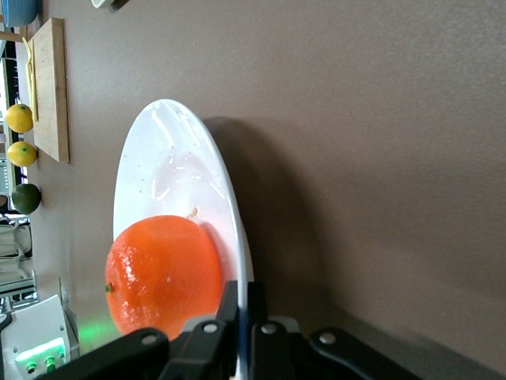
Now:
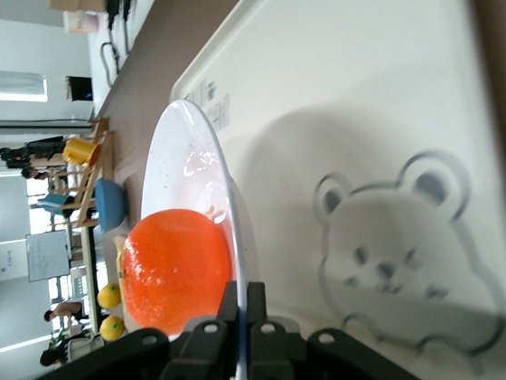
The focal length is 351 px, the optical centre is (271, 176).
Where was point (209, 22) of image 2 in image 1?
out of view
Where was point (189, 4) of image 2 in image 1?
out of view
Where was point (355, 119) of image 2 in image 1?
out of view
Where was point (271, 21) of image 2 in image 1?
out of view
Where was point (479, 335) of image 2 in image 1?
out of view
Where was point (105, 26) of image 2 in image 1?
out of view
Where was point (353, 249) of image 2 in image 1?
out of view
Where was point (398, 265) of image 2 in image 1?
out of view
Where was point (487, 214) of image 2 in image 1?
out of view
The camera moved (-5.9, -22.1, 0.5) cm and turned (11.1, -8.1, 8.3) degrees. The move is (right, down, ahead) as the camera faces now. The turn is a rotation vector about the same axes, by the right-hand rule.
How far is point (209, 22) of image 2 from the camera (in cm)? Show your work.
In image 1: out of view, so can't triangulate
Estimated depth ≈ 35.4 cm
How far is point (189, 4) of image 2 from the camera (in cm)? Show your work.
In image 1: out of view, so can't triangulate
Estimated depth ≈ 39.7 cm
